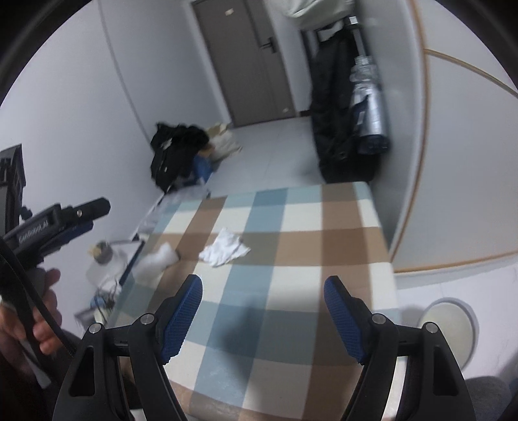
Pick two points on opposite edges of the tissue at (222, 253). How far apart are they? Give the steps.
Actual span ≈ 6.3 cm
Edges: (211, 266), (239, 236)
Span in pixels = √((239 - 211)² + (266 - 236)²) = 41 px
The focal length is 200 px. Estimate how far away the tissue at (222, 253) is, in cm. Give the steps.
Depth = focal length · actual span / span in pixels = 200 · 6.3 / 41 = 30.7 cm
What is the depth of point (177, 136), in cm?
113.6
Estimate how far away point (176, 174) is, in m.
1.09
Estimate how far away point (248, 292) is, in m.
0.24
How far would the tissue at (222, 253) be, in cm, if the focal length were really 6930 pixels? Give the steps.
Depth = focal length · actual span / span in pixels = 6930 · 6.3 / 41 = 1064.9 cm
